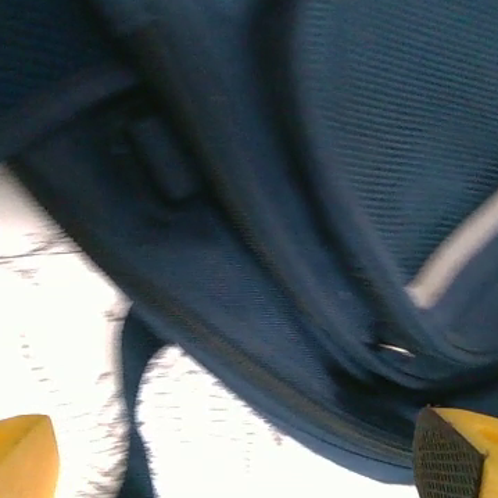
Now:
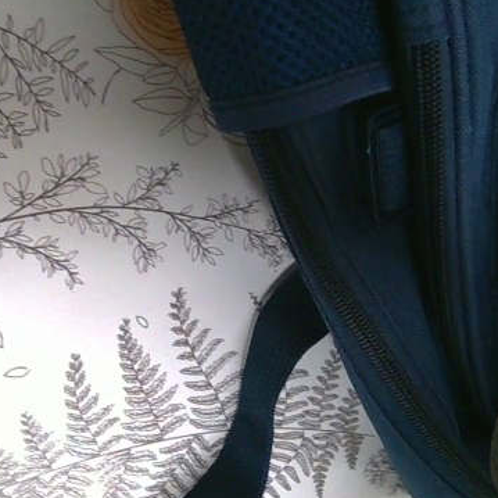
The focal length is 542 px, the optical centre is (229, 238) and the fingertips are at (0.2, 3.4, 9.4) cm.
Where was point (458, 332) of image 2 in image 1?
[300, 297]
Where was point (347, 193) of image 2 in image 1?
[123, 195]
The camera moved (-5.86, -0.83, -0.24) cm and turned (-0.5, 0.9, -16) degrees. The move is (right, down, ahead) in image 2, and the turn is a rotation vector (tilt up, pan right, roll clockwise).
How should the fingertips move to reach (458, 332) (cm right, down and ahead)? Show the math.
Same point in image 1: (300, 297)
Lens distortion: small
Corrected for the turn = (300, 297) rotated by (0.5, -0.9, 16) degrees = (273, 308)
Disparity in x = 273 - 458 = -185 px
Pixels from centre = 273 - 229 = 44 px
Depth = (focal length · move right - pixels from centre · move ahead) / disparity = (542 · (-5.86) - 44 · (-0.24)) / (-185) = (-3176.12 - (-10.56)) / (-185) = -3165.56 / (-185) = 17.1 cm
Right of the camera = (x - centre x) · depth / focal length = (458 - 229) · 17.1 / 542 = 7.2 cm
Down from the camera = (y - centre y) · depth / focal length = (332 - 238) · 17.1 / 542 = 3.0 cm
Offset = (right, down, depth) - fingertips = (7.2, 3.0, 17.1) - (0.2, 3.4, 9.4) = (7.0, -0.4, 7.7) cm
Would closing now pinch that exact spot? no
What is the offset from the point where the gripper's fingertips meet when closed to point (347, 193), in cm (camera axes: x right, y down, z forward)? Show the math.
Same point in image 1: (123, 195)
Lens distortion: small
Corrected for the turn = (123, 195) rotated by (0.5, -0.9, 16) degrees = (131, 161)
Disparity in x = 131 - 347 = -216 px
Pixels from centre = 131 - 229 = -98 px
Depth = (focal length · move right - pixels from centre · move ahead) / disparity = (542 · (-5.86) - (-98) · (-0.24)) / (-216) = (-3176.12 - 23.52) / (-216) = -3199.64 / (-216) = 14.8 cm
Right of the camera = (x - centre x) · depth / focal length = (347 - 229) · 14.8 / 542 = 3.2 cm
Down from the camera = (y - centre y) · depth / focal length = (193 - 238) · 14.8 / 542 = -1.2 cm
Offset = (right, down, depth) - fingertips = (3.2, -1.2, 14.8) - (0.2, 3.4, 9.4) = (3.0, -4.6, 5.4) cm
Would closing now pinch that exact spot? no
